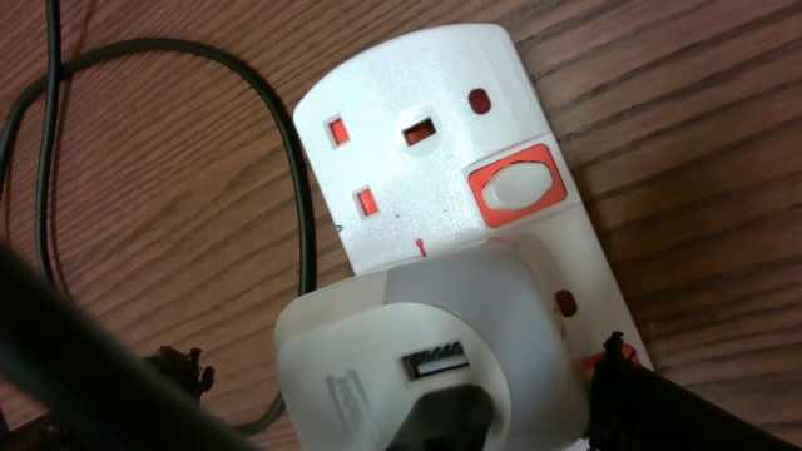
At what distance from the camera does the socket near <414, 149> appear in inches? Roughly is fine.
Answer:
4
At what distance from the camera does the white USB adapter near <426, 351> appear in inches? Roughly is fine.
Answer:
3
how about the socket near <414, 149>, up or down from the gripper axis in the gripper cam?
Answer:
up
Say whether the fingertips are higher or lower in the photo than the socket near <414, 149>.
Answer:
lower
